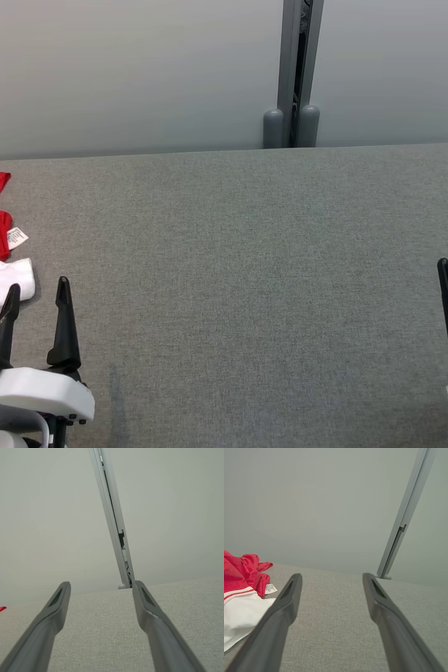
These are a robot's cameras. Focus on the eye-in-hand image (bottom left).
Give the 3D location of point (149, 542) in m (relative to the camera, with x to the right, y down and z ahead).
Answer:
(0.162, -0.078, 0.698)

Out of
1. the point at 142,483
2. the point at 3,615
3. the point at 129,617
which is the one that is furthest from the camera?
the point at 142,483

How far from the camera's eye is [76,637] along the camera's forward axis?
12.08 inches

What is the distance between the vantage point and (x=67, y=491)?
0.657 meters

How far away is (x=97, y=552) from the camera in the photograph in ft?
2.404

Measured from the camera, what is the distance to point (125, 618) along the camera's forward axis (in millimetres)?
332

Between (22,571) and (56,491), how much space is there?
1.513 feet

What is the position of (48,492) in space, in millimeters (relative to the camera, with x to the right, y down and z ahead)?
(-278, -293, 664)

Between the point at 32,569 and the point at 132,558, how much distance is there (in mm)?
534

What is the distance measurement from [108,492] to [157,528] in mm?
250

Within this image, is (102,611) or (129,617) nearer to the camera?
(129,617)

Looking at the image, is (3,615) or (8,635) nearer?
(8,635)

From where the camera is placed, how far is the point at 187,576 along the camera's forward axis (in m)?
0.727

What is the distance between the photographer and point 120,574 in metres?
0.764

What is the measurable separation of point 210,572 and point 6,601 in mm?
1136

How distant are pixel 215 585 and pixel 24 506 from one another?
0.790 metres

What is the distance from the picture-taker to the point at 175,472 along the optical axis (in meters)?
0.600

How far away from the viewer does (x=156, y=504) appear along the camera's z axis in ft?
2.113

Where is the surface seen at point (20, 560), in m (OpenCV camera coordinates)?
(-0.493, 0.000, 0.786)

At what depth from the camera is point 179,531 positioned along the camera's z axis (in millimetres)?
668

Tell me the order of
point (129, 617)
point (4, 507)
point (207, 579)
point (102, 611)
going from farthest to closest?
point (4, 507)
point (207, 579)
point (102, 611)
point (129, 617)

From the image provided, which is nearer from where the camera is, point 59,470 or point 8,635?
point 8,635

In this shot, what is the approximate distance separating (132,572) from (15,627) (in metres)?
0.536
